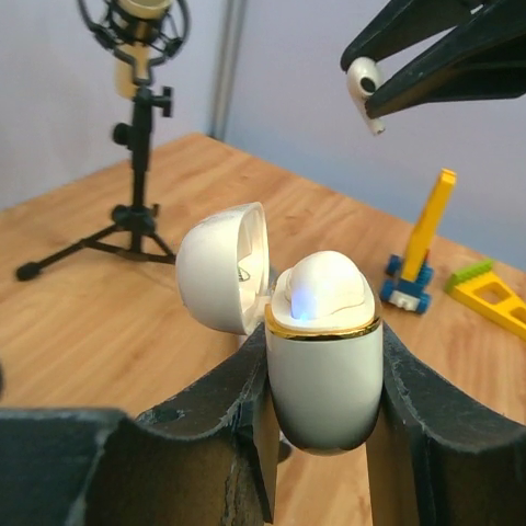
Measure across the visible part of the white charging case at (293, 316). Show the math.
Physical size ≈ 5.7 cm
Edges: (214, 215), (375, 420)
Size in pixels = sqrt((375 - 214)^2 + (420 - 215)^2) = 261 px
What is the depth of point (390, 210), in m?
0.867
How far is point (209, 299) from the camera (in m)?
0.104
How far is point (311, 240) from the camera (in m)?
0.674
